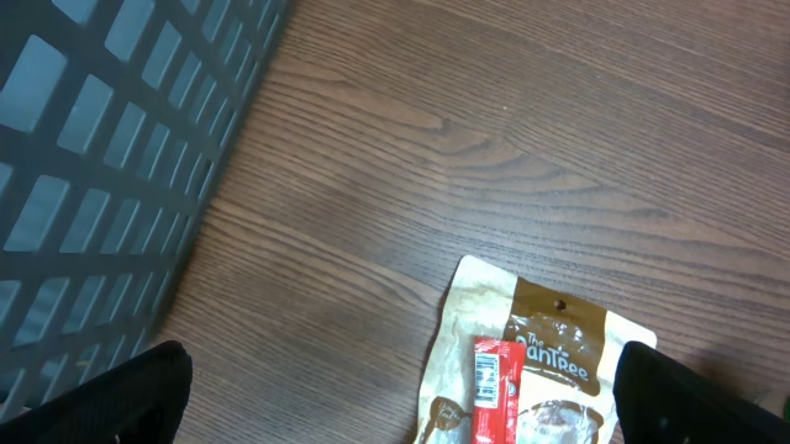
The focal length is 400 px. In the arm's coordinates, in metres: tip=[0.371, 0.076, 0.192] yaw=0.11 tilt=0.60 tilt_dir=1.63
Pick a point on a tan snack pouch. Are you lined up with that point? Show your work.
Tan snack pouch: pixel (500, 307)
Spot straight below the gripper: (383, 309)
Offset right in the picture ≈ 0.081 m
Offset up in the picture ≈ 0.003 m
Picture right, in the arm's axes = (cos(yaw), sin(yaw)) = (cos(0.11), sin(0.11)) = (0.994, 0.110)
Picture up, in the arm's axes = (-sin(yaw), cos(yaw)) = (-0.110, 0.994)
Move = offset right × picture right + offset up × picture up = 0.081 × (0.994, 0.110) + 0.003 × (-0.110, 0.994) = (0.080, 0.012) m
New position = tip + move = (0.371, 0.076) + (0.080, 0.012) = (0.451, 0.088) m
Distance to move = √(0.080² + 0.012²) = 0.081 m
Lined up (within 0.02 m)? 0.081 ≥ 0.02, so no
